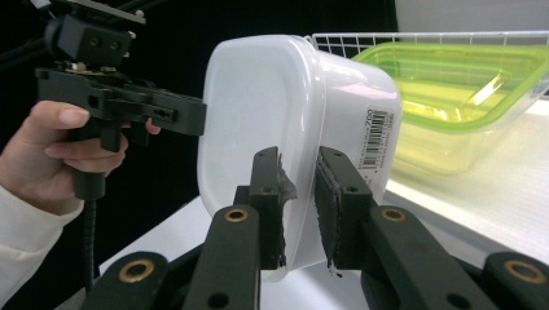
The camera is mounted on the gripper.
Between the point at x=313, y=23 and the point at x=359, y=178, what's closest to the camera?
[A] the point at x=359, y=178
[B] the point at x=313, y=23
A
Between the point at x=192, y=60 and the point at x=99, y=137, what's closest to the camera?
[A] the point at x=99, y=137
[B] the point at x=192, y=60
A
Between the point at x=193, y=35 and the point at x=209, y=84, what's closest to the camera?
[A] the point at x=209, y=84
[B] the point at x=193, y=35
A
